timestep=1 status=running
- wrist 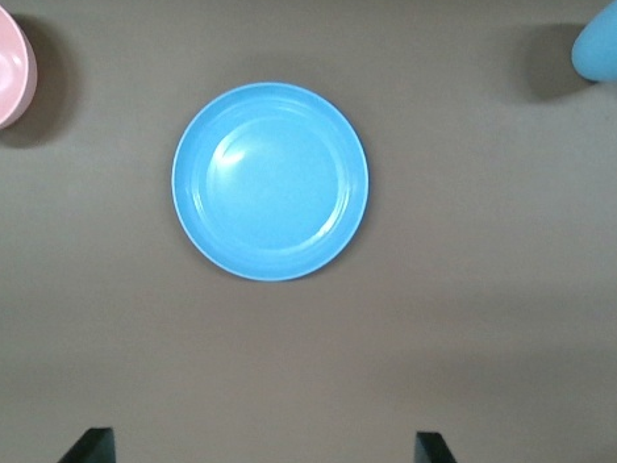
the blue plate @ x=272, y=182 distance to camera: 53.5 centimetres.
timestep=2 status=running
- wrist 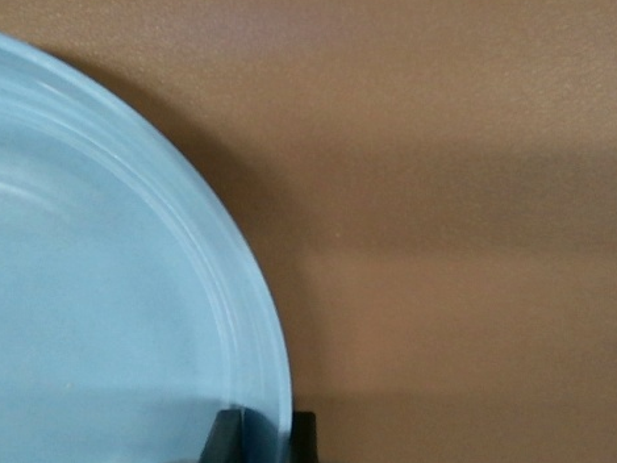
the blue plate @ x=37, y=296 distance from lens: 13.9 centimetres.
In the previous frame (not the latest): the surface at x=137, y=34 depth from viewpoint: 53.0 centimetres.
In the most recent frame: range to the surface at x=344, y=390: 15.6 centimetres.
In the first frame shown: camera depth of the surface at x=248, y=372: 55.5 centimetres.
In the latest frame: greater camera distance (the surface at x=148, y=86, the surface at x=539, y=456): The surface at x=539, y=456.
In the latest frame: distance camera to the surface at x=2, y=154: 13.1 centimetres.
